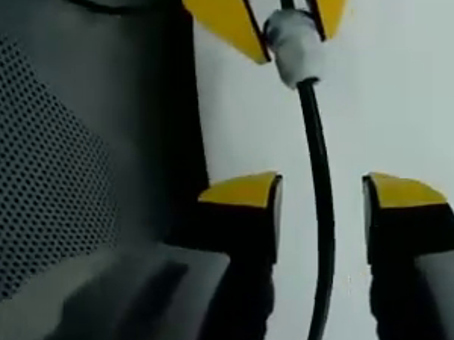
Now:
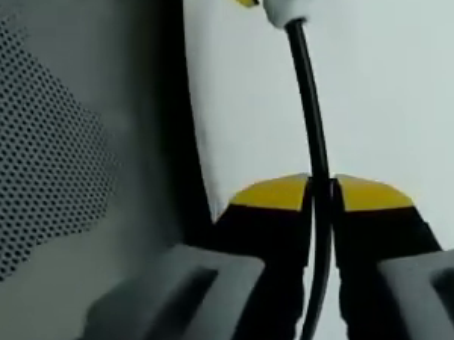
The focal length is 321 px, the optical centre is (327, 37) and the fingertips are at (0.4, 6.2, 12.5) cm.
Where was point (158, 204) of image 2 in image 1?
[163, 228]
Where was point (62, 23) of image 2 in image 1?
[70, 56]
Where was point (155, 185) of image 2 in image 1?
[161, 210]
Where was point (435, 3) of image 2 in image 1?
[439, 40]
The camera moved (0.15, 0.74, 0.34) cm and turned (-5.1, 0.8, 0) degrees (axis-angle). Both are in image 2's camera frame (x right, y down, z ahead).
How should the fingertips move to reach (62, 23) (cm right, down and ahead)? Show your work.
Same point in image 1: (70, 56)
Lens distortion: too large to triangulate
Estimated depth: about 16.6 cm
Right of the camera: about -18.3 cm
Down from the camera: about -0.9 cm
Offset = (right, down, depth) - fingertips = (-18.3, -0.9, 16.6) - (0.4, 6.2, 12.5) = (-18.7, -7.1, 4.1) cm
Between the fingers? no
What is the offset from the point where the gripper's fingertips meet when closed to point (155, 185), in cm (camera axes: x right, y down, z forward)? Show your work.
Same point in image 1: (161, 210)
Lens distortion: too large to triangulate
Estimated depth: about 15.5 cm
Right of the camera: about -10.2 cm
Down from the camera: about 8.8 cm
Offset = (right, down, depth) - fingertips = (-10.2, 8.8, 15.5) - (0.4, 6.2, 12.5) = (-10.6, 2.6, 3.0) cm
Between the fingers? no
